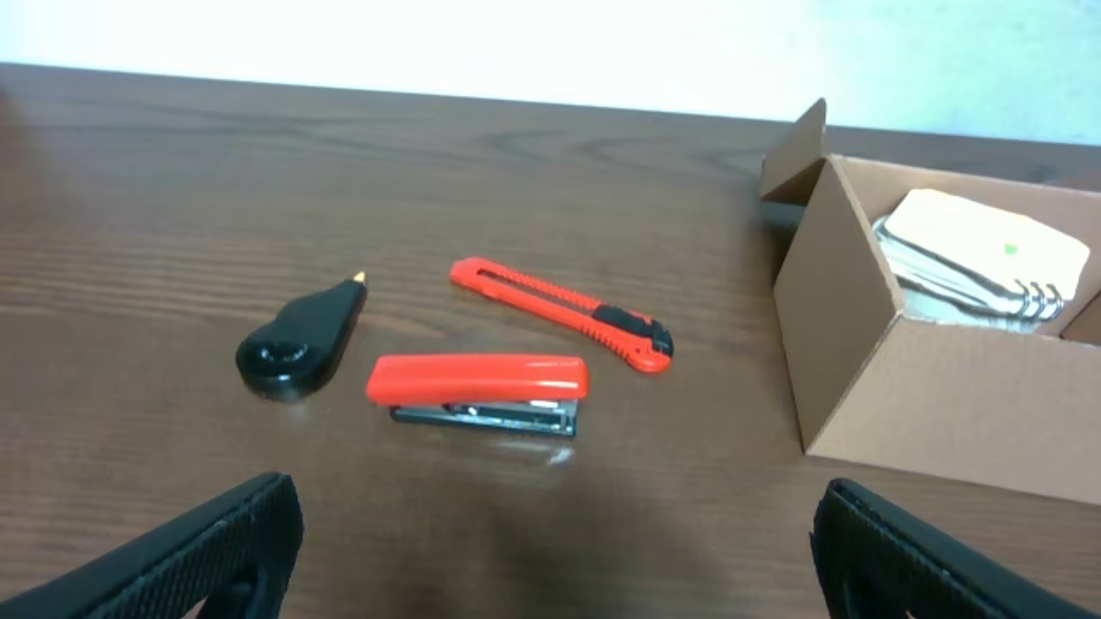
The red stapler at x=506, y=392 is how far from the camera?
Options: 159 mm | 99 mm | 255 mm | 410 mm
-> 255 mm
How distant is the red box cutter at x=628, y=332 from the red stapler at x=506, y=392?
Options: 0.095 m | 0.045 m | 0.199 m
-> 0.095 m
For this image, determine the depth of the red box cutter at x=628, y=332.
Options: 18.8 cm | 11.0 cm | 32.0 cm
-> 32.0 cm
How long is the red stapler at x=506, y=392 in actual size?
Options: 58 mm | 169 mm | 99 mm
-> 99 mm
